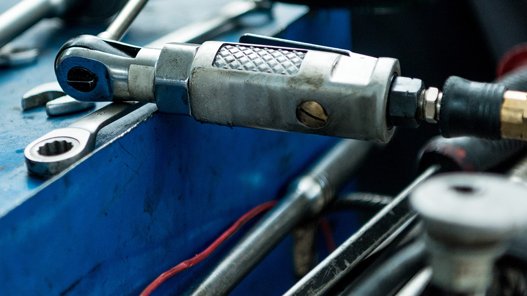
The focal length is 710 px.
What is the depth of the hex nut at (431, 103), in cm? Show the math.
Edge pixels: (433, 86), (428, 122)
Physical span ≈ 2.2 cm
Apparent span = sqrt((433 - 428)^2 + (122 - 86)^2) = 36 px
Depth = focal length * physical span / apparent span = 710 * 2.2 / 36 = 43.4 cm
